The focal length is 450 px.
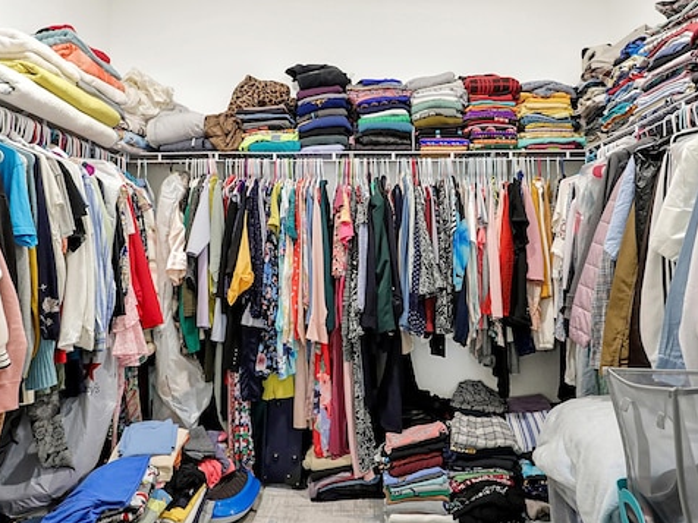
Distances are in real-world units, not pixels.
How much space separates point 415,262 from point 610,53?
166 cm

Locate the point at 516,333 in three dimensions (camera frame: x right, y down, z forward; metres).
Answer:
(0.96, 0.41, 2.51)

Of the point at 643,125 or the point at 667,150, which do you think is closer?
the point at 667,150

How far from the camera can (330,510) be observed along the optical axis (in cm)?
243

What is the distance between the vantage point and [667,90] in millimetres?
1799

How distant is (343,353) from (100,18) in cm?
265

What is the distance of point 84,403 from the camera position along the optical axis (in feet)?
6.84

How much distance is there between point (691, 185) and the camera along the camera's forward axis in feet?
4.45

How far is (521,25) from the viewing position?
2922 millimetres

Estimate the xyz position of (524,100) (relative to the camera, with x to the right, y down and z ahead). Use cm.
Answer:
(108, -100, 271)

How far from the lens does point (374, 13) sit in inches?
117

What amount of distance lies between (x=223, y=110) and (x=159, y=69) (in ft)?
1.67

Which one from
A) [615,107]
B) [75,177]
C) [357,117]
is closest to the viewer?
[75,177]

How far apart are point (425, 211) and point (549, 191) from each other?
2.43ft

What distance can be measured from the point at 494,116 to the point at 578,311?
1.35 meters

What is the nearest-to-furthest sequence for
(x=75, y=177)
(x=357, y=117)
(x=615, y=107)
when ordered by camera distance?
1. (x=75, y=177)
2. (x=615, y=107)
3. (x=357, y=117)

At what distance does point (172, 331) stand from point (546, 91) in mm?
2631

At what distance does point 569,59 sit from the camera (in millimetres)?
2926

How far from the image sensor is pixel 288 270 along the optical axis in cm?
249

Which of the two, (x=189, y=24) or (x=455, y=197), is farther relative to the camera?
(x=189, y=24)

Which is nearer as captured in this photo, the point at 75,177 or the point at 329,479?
the point at 75,177

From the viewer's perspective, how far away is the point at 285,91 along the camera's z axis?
2.80 metres

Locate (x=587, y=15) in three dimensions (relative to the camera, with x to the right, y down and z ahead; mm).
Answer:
(1598, -1651, 2908)
